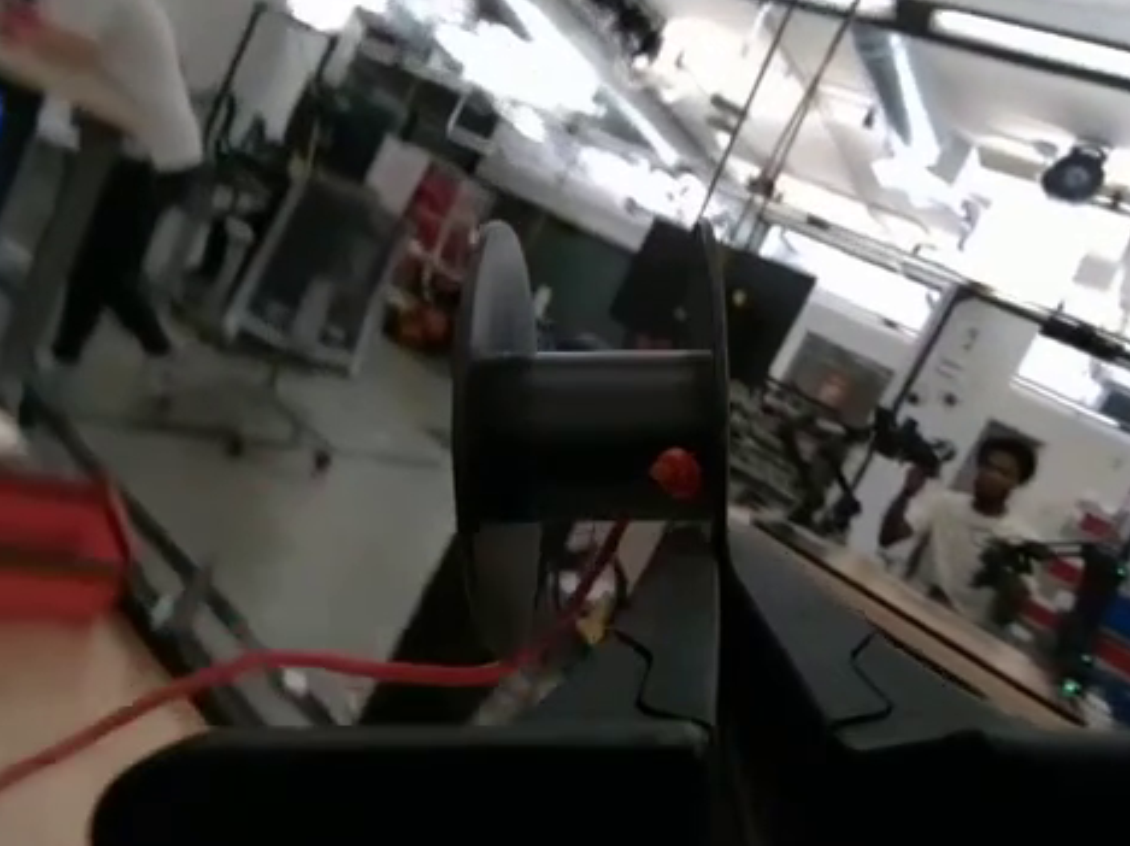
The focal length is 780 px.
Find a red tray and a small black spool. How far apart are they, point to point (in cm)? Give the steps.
Red tray: at (20, 550), depth ~ 45.4 cm
Small black spool: at (567, 415), depth ~ 12.1 cm
Difference in the image plane ~ 36.2 cm
Depth difference = 45.4 - 12.1 = 33.3 cm
Distance = sqrt(difference in the image plane**2 + depth difference**2) = sqrt(36.2**2 + 33.3**2) = 49.2 cm
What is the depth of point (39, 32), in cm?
199.9
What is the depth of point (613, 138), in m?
4.784
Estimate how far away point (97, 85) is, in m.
2.034
